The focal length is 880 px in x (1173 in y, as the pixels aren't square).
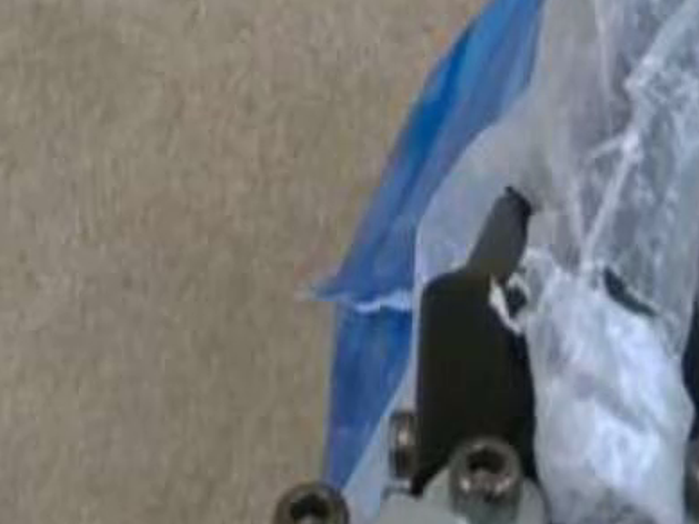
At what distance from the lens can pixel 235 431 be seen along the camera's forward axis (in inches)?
14.60

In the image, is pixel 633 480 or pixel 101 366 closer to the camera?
pixel 633 480

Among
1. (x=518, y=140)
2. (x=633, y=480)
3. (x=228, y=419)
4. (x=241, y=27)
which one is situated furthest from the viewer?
(x=241, y=27)

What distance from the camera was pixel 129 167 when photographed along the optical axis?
15.93 inches

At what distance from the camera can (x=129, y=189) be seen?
402mm

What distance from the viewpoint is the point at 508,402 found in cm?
10.8

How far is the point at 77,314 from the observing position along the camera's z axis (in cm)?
38.5

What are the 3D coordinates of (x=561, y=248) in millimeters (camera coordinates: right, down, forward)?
(26, -1, 104)

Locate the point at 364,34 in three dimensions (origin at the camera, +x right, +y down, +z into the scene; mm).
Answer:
(9, -82, 425)

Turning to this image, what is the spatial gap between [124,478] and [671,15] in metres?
0.309

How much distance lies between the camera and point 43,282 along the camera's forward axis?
38.9 centimetres

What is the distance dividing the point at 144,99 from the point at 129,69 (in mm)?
14

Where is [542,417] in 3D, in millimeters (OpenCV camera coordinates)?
(22, 13, 99)

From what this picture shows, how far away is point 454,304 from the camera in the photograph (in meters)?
0.119

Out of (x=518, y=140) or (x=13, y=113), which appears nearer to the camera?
(x=518, y=140)

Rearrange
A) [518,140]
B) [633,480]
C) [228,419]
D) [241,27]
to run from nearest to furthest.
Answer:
[633,480]
[518,140]
[228,419]
[241,27]

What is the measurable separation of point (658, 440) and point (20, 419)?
0.326m

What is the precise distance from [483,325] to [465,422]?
0.041ft

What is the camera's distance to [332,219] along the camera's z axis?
0.397 meters

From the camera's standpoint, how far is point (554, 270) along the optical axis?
0.102m

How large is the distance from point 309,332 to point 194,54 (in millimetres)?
117

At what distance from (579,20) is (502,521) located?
1.91 inches

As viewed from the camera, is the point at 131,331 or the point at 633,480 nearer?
the point at 633,480
